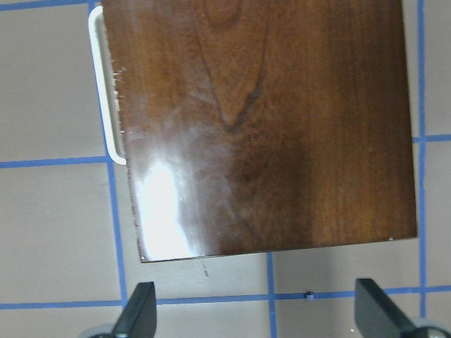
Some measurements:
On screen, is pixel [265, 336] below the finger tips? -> yes
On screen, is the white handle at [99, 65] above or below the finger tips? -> above
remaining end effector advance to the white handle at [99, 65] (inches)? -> 8.2
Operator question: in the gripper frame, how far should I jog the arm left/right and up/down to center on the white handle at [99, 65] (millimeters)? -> left: 152; up: 148
